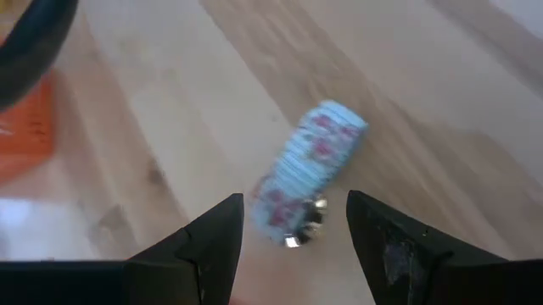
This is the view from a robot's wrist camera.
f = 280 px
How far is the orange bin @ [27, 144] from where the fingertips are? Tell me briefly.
About 21.9 cm straight-line.

